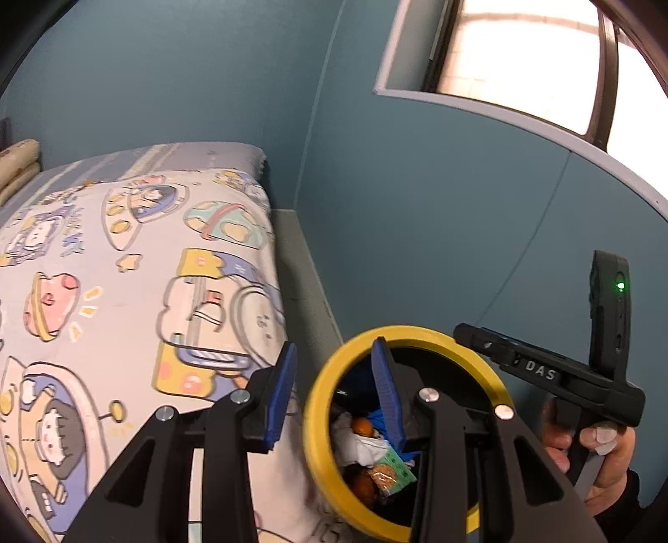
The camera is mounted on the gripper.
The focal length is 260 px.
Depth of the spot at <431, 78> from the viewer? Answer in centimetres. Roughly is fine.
62 cm
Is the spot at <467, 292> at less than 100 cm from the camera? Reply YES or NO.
YES
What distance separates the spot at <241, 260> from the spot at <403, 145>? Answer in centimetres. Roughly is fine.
49 cm
